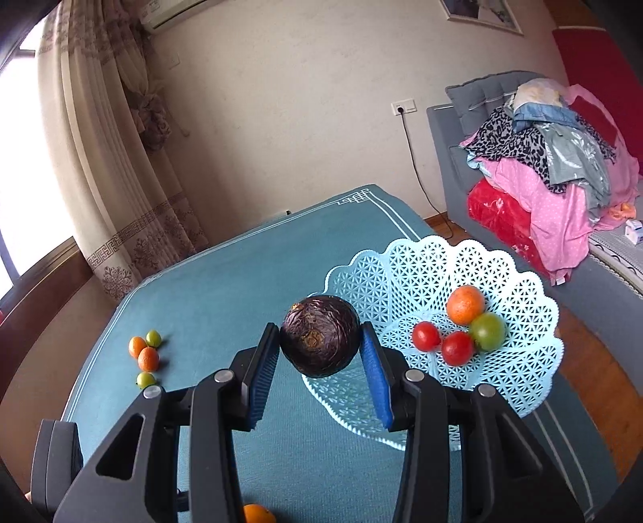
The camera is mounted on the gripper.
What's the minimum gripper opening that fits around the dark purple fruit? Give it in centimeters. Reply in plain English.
The physical width of the dark purple fruit comes out to 3.7 cm.
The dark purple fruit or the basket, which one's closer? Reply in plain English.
Between the basket and the dark purple fruit, the lens is nearest to the dark purple fruit.
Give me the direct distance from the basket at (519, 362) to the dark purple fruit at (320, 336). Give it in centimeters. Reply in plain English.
The estimated distance from the dark purple fruit to the basket is 16.4 cm.
